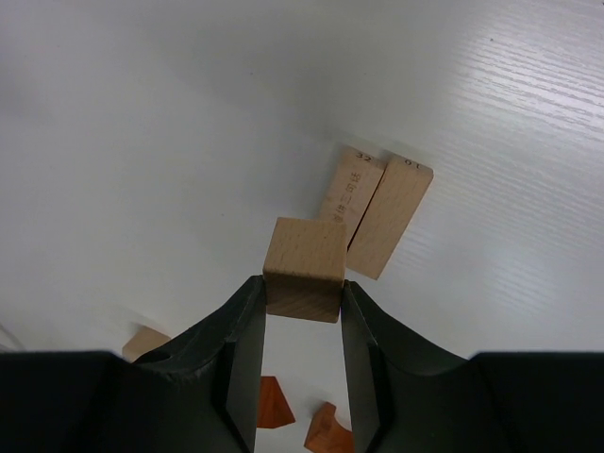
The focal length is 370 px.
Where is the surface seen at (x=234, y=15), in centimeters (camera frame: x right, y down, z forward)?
(-4.0, -11.5, 19.6)

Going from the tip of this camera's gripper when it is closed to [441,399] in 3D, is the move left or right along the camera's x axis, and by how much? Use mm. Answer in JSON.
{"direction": "right", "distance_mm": 19}

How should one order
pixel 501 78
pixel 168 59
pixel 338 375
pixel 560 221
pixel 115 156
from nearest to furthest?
pixel 501 78 → pixel 560 221 → pixel 168 59 → pixel 115 156 → pixel 338 375

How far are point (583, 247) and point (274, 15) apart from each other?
0.207 metres

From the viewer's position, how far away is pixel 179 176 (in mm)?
255

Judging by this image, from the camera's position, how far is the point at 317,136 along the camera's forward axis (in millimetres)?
215

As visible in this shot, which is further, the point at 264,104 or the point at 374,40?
the point at 264,104

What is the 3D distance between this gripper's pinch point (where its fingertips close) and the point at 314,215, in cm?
9.6

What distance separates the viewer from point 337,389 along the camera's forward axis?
309 mm

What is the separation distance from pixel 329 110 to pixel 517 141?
0.322ft

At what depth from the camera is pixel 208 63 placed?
0.698ft

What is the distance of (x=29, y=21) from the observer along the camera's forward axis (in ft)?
0.764

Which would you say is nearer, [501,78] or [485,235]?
[501,78]

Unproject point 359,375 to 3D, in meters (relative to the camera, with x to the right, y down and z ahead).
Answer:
(0.012, 0.036, 0.091)

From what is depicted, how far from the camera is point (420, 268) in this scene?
235mm

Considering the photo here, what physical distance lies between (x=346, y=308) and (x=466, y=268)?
13.7cm

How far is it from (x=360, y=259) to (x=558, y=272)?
0.113 metres

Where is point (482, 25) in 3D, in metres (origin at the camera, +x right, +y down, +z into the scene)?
(0.080, -0.094, 0.168)

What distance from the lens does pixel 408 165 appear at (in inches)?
7.80

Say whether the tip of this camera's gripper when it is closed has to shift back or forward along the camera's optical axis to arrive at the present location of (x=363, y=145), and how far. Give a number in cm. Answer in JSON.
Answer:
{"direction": "forward", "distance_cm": 6.0}

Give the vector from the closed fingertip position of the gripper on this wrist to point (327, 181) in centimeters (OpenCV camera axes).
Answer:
(1.4, -5.1, 7.6)

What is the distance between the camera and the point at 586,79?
0.166 metres

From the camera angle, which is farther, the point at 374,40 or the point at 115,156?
the point at 115,156

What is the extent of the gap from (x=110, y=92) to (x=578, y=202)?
0.931 feet

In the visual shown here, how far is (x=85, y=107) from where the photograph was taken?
250 millimetres

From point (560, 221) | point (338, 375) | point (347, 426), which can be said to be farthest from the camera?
point (347, 426)

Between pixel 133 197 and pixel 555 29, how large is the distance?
0.894ft
